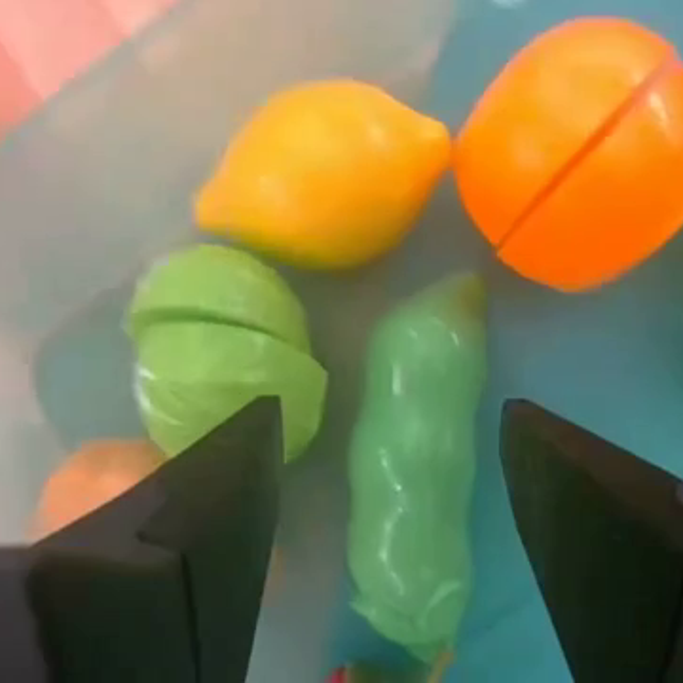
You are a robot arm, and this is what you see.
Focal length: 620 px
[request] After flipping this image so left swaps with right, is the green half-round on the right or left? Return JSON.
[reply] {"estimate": "right"}
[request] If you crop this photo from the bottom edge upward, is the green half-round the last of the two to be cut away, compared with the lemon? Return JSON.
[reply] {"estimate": "no"}
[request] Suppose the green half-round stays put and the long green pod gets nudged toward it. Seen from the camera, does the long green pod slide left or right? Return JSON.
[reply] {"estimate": "left"}
